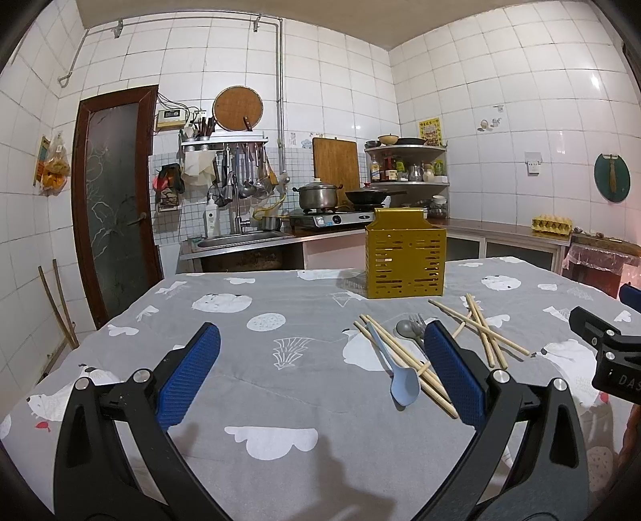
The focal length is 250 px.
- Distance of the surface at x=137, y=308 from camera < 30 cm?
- No.
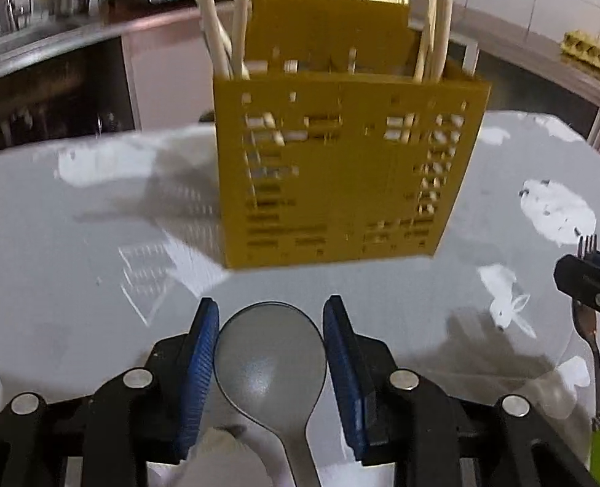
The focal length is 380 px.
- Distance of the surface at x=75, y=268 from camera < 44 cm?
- Yes.
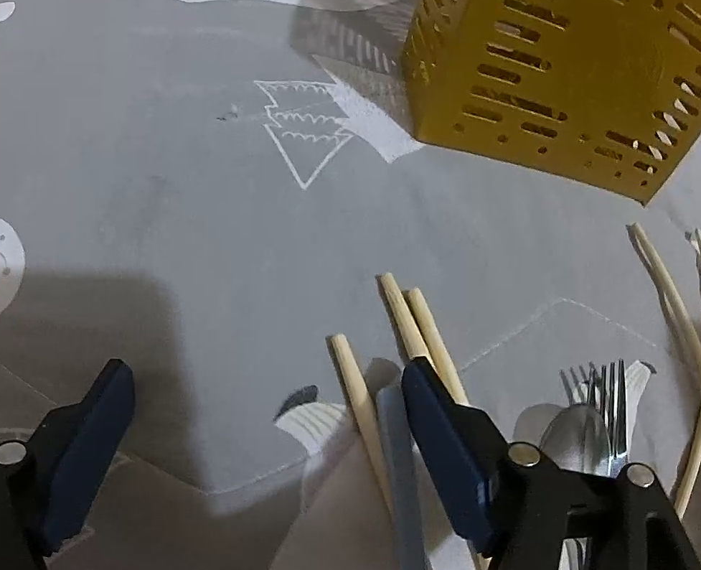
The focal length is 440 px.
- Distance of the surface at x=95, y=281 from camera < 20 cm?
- Yes.
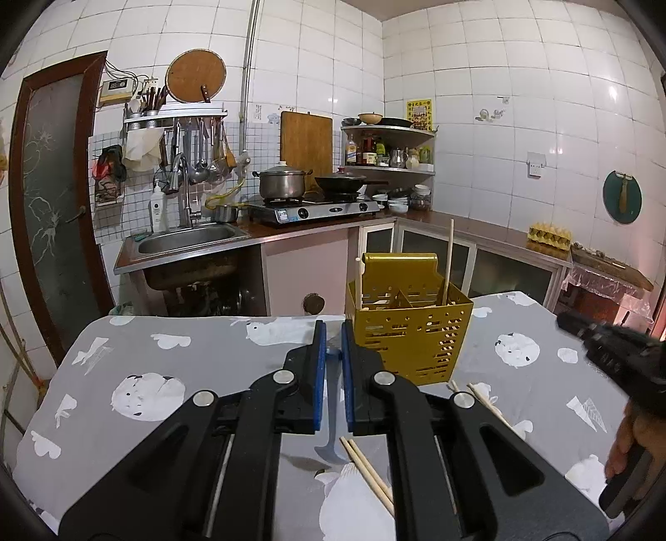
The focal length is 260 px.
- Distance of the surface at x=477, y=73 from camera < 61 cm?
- No.
